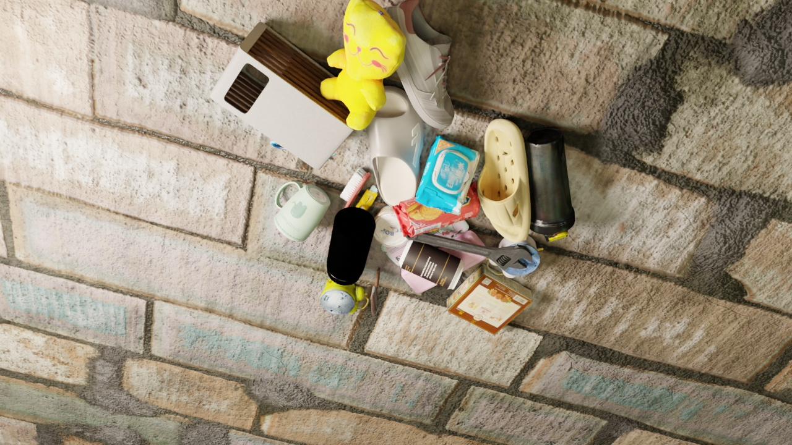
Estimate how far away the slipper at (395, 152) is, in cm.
109.2
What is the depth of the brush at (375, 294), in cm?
126.2
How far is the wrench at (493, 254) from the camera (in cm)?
118.4
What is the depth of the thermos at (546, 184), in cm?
109.7
